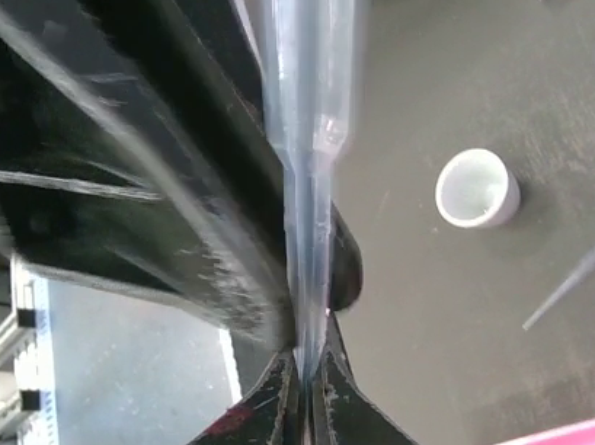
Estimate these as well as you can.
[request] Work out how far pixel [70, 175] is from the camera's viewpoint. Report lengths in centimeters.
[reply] Looks like 12.7 centimeters.
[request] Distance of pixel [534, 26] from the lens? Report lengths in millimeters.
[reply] It's 364 millimeters away.
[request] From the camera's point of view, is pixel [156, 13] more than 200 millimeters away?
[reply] no
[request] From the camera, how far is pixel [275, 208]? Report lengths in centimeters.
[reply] Pixel [275, 208] sits about 11.0 centimeters away.
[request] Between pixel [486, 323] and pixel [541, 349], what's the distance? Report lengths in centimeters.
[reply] roughly 3.8 centimeters
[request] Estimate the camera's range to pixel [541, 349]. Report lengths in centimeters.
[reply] It's about 31.6 centimeters away.
